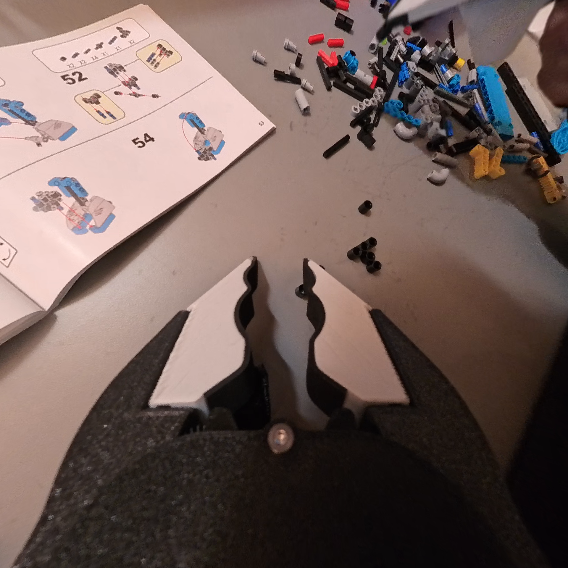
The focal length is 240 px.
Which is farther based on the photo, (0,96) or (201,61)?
(201,61)

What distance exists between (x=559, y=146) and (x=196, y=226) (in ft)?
1.306

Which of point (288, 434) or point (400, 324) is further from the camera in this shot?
point (400, 324)

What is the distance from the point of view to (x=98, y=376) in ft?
0.397

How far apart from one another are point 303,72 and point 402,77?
10.1 centimetres

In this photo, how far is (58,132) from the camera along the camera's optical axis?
5.17 inches

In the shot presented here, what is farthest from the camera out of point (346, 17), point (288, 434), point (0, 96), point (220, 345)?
point (346, 17)

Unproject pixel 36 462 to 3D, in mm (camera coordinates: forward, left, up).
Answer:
(108, 113, -81)

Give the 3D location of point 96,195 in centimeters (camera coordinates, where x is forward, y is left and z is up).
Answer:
(12.9, 10.2, 4.8)

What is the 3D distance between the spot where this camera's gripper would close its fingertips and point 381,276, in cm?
7.8

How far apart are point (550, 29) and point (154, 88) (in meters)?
0.251

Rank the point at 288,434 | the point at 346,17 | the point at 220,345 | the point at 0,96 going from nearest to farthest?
the point at 288,434 → the point at 220,345 → the point at 0,96 → the point at 346,17

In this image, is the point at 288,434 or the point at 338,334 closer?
the point at 288,434

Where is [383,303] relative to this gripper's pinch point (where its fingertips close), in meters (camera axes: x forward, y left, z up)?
(0.022, -0.073, -0.029)

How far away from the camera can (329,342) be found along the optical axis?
3.15 inches

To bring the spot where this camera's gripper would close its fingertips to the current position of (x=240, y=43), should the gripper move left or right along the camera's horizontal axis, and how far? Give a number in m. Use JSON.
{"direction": "left", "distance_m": 0.035}

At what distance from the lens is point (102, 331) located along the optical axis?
0.126 metres

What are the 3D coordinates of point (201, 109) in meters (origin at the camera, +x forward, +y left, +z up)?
(0.166, 0.058, 0.121)

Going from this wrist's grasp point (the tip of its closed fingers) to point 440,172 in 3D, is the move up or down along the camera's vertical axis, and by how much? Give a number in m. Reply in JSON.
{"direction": "up", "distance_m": 0.084}

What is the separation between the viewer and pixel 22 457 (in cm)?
10.8

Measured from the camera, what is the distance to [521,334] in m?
0.204

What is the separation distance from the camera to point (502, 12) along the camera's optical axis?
0.450 ft

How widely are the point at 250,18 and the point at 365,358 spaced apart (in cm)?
27.8

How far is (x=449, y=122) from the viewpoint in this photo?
23.1 centimetres

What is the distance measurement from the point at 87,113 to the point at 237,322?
160mm

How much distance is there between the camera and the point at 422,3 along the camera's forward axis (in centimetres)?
14.3

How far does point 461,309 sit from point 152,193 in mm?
238
